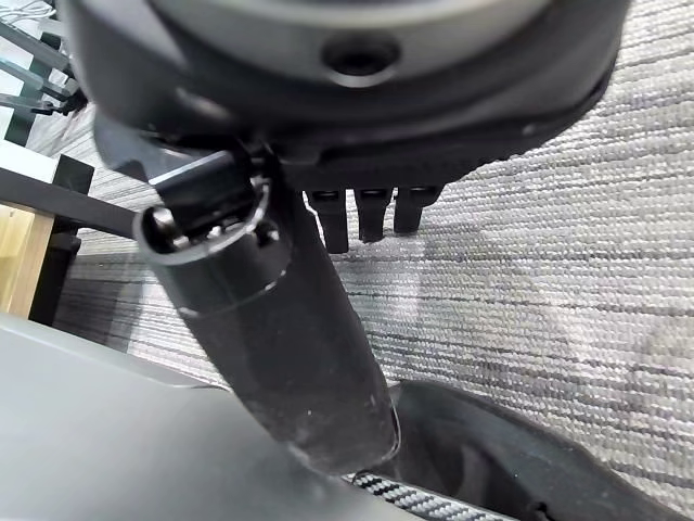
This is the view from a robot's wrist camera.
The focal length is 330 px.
what is distance of the point at x=269, y=420 to the camera
Roughly is fine.
77 mm.

closer to camera: the point at x=82, y=490 or the point at x=191, y=320?
The point at x=191, y=320 sits closer.

I'm wondering how far the point at x=82, y=490 is from the point at x=200, y=310. Roughly is fine.
~70 mm

I'd like the distance from the camera to the point at x=200, y=310. Roughly is fine.
Around 60 mm.

how far away is the point at x=315, y=358 from the camera in this shot
Roughly is fine.
It's 71 mm away.

What depth would a depth sensor at the camera report for the point at x=264, y=271? Roughly is fine.
Roughly 60 mm from the viewpoint.

How far away does the point at x=333, y=359 sit from the point where this was shot? Roughly is fine.
The depth is 74 mm.

